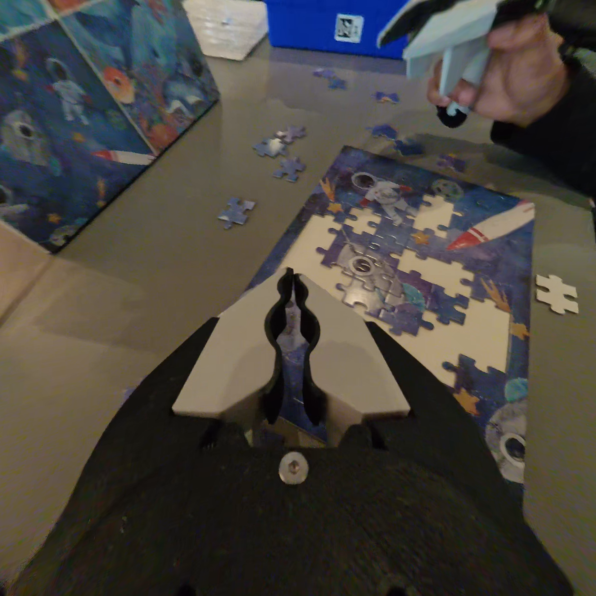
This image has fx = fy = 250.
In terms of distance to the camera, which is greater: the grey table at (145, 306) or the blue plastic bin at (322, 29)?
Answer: The blue plastic bin is the more distant one.
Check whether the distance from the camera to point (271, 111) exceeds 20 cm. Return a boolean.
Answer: True
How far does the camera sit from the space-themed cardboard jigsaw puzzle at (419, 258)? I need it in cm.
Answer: That's 22.7 cm.
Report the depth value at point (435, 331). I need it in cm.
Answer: Looks like 19.3 cm.
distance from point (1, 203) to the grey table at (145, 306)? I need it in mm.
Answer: roughly 125 mm
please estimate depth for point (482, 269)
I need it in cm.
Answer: It's about 22.2 cm away.
